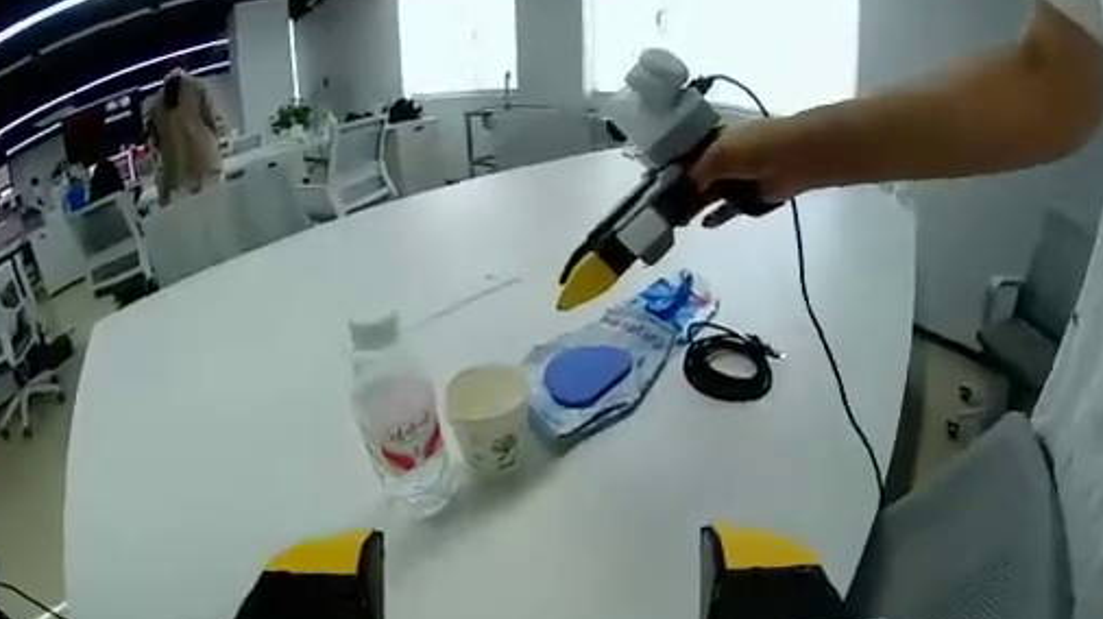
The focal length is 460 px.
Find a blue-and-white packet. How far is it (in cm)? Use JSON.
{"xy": [602, 369], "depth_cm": 49.3}
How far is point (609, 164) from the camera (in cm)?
148.0
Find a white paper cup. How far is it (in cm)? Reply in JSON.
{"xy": [487, 417], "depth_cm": 33.8}
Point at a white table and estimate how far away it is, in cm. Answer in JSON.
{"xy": [271, 360], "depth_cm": 53.6}
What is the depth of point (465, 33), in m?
3.367
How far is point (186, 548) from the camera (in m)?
0.285
